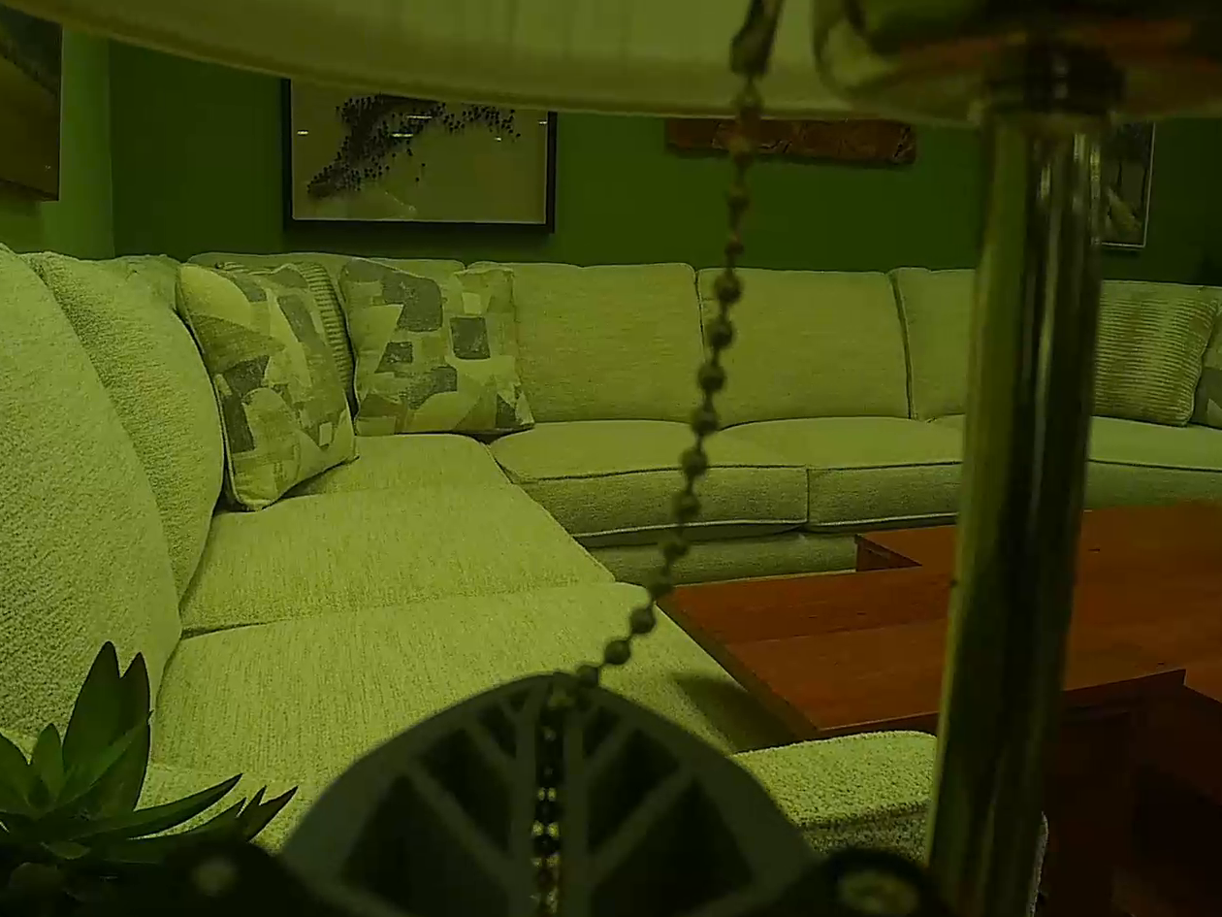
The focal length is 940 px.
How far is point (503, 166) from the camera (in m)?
2.718
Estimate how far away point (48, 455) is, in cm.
66.7
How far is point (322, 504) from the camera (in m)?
1.548
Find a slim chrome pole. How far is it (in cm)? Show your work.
Position in the image: (1031, 362)
Edge pixels: (959, 518), (1077, 528)
Apparent span = √((1077 - 959)² + (528 - 518)²) = 118 px
Actual span ≈ 1.2 cm
Distance from the camera = focal length · actual span / apparent span = 940 · 1.2 / 118 = 9.6 cm
